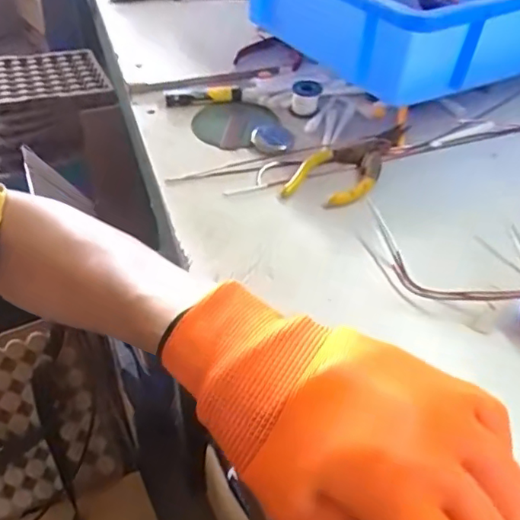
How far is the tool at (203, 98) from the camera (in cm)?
54.8
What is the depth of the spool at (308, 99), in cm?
51.8
